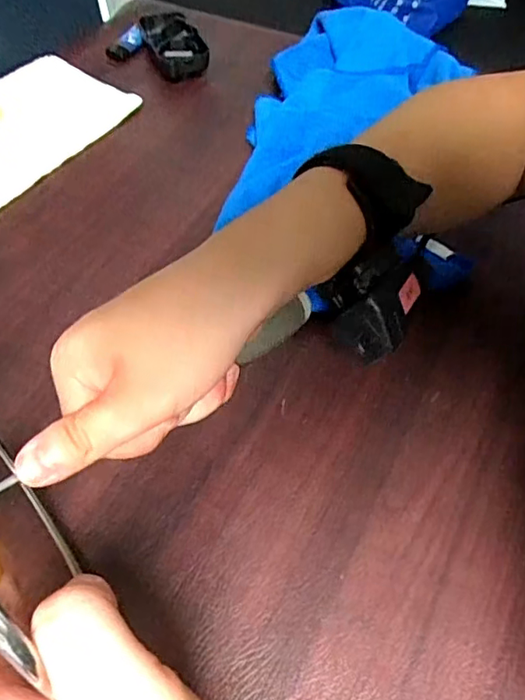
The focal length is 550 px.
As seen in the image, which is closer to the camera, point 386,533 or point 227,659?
point 227,659

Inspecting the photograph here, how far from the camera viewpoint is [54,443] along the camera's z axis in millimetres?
203

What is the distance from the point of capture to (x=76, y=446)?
8.03 inches

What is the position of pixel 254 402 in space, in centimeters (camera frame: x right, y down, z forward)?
(-0.5, 3.2, 33.6)

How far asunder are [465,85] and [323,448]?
0.716 ft

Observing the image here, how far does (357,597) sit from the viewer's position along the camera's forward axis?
0.269 m

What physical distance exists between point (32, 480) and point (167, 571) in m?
0.106

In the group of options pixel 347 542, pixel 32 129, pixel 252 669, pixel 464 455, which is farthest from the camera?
pixel 32 129

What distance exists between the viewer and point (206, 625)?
10.33 inches

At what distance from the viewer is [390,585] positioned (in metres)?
0.272

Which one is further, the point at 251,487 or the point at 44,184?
the point at 44,184

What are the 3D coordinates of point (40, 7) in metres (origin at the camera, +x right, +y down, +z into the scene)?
(-0.246, -0.381, 0.600)

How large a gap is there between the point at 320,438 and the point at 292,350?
6.3 centimetres

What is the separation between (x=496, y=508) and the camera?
29.7 cm

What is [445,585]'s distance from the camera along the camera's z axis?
27.2 centimetres

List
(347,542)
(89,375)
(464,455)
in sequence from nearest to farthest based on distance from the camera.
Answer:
(89,375) < (347,542) < (464,455)

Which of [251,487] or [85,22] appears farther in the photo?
[85,22]

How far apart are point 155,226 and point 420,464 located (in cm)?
27.3

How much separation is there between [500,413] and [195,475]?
18.7 cm

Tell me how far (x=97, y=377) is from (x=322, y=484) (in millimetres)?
147

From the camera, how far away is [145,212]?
44.6cm

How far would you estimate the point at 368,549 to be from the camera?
0.927 ft

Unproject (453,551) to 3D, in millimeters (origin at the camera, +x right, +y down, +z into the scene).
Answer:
(97, 103, 282)
